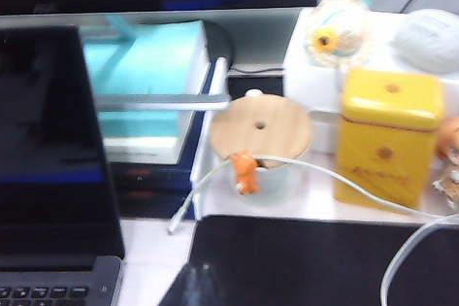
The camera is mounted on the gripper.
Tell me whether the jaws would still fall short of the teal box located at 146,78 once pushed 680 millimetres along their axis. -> no
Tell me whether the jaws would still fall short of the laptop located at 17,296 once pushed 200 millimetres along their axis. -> no
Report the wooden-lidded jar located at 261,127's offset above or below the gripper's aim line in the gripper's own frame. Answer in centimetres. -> It's 17.5 centimetres down in the gripper's frame.
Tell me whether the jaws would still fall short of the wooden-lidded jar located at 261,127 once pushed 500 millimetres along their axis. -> no
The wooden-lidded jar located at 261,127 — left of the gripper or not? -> no
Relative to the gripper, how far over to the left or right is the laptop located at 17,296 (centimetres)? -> Looks like 18.9 centimetres to the left.
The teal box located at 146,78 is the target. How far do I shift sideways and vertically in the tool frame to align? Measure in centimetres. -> You'd move 10.4 centimetres to the left and 14.9 centimetres down.
